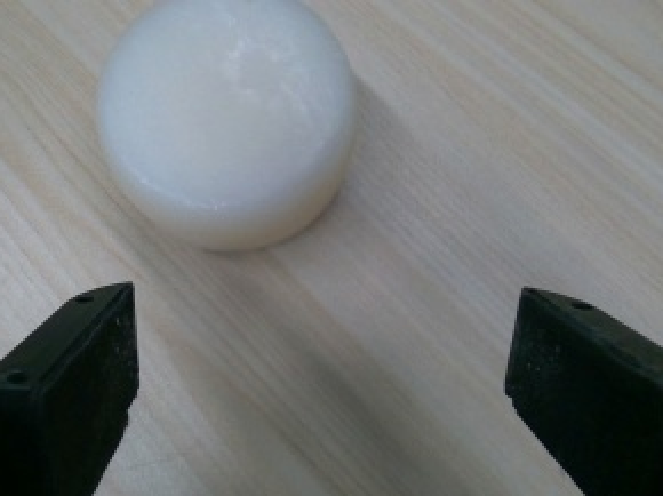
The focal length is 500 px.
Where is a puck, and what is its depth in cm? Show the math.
Location: (229, 122)
Opposite edges: (99, 125), (357, 125)
Apparent size = 357 - 99 = 258 px
Actual size ≈ 6.3 cm
Distance from the camera = focal length · actual size / apparent size = 500 · 6.3 / 258 = 12.2 cm
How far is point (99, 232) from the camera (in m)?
0.151
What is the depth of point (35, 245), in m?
0.151
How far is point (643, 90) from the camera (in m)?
0.151
